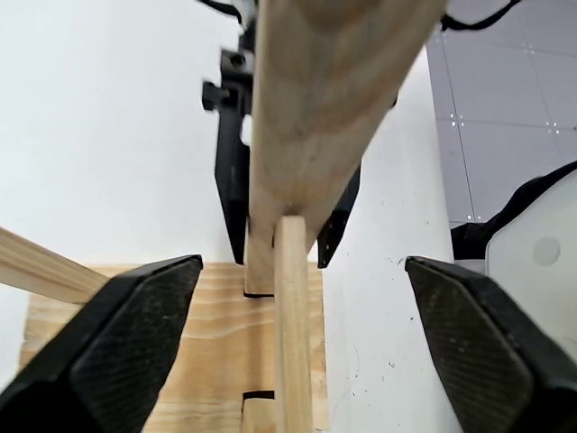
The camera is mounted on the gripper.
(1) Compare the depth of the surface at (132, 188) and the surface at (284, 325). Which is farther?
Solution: The surface at (132, 188).
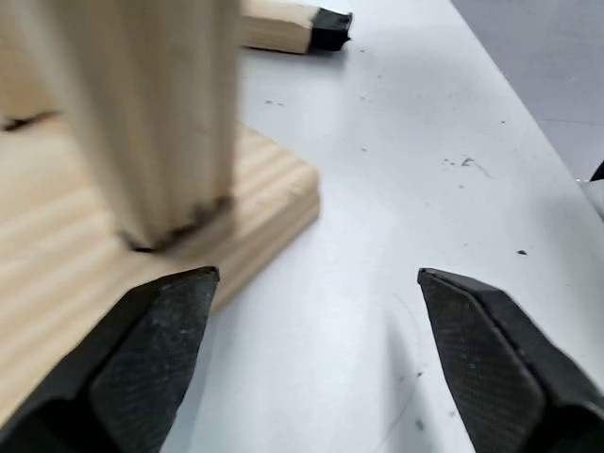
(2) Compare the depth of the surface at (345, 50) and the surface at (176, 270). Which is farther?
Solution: The surface at (345, 50).
